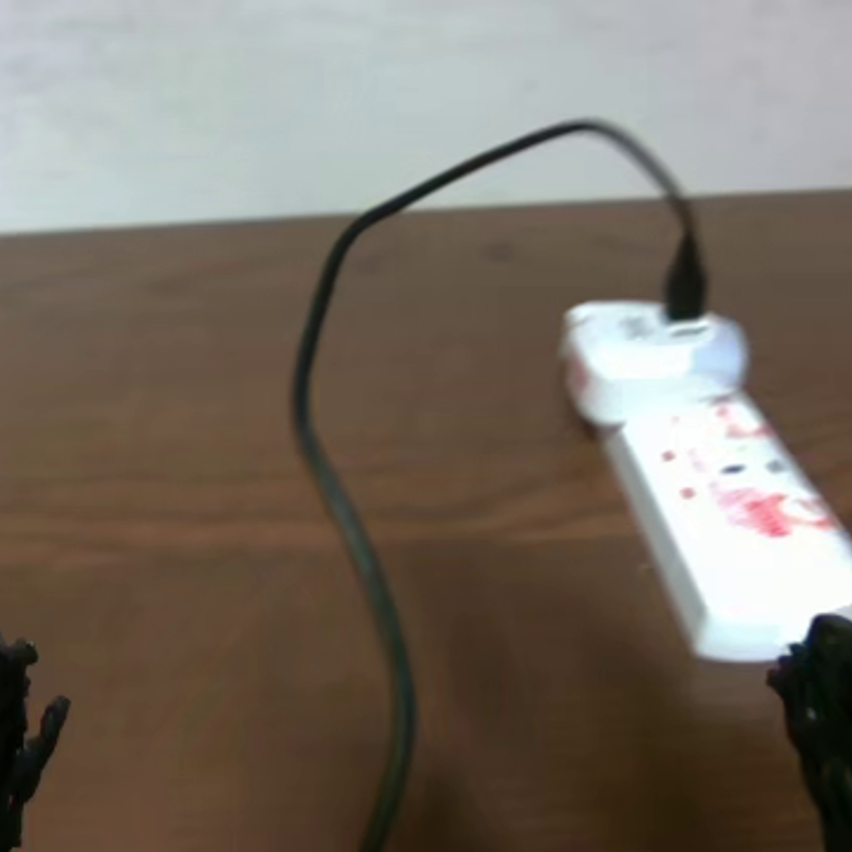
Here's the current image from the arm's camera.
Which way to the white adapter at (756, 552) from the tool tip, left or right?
Right, judging by the image.

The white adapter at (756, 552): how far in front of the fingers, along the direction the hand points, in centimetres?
It's 15.3 centimetres.

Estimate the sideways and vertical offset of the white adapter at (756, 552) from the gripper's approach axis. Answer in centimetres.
It's 12.8 centimetres to the right and 8.1 centimetres down in the gripper's frame.

